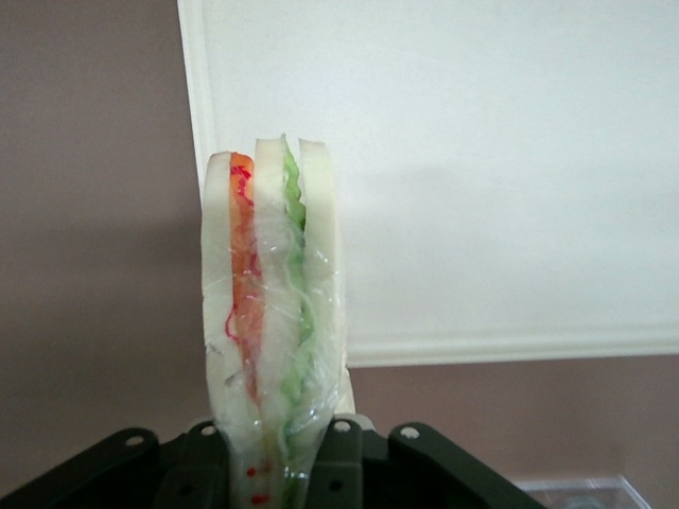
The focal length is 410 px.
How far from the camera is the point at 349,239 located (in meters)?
0.28

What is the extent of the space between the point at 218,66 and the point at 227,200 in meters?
0.15

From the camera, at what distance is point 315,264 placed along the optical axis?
13.7 centimetres

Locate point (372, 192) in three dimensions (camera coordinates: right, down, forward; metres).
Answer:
(0.020, -0.045, 0.275)

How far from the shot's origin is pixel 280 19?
24.9 cm

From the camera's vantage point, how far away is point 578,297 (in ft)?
0.97

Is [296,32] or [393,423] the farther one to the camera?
[393,423]

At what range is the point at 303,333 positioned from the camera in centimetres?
12.9

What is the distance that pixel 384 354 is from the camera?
11.93 inches

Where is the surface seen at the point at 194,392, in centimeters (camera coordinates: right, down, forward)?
(-11.2, 10.1, 31.0)

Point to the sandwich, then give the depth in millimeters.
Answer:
[273,308], 130 millimeters

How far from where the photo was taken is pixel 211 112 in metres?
0.26

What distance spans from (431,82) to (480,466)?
9.02 inches

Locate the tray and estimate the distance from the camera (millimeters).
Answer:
(477, 158), 271 millimeters

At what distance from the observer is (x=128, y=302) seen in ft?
0.96

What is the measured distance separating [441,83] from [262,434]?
231 millimetres

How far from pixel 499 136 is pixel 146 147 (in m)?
0.23

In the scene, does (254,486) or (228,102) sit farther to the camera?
(228,102)

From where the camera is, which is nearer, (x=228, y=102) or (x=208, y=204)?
(x=208, y=204)
